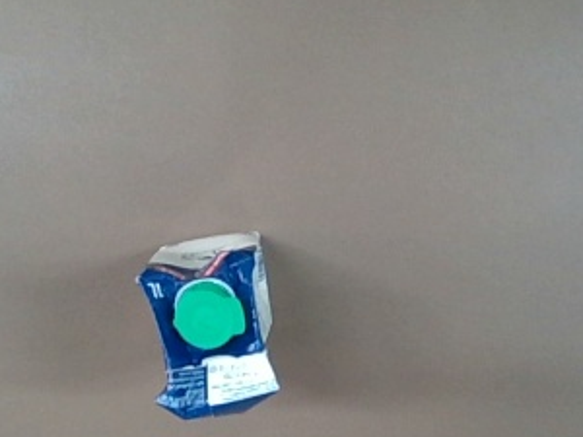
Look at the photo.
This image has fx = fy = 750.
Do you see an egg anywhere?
no
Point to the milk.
(212, 327)
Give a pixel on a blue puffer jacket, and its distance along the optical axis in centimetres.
There isn't a blue puffer jacket in this view.
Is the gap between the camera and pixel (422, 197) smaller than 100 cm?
yes
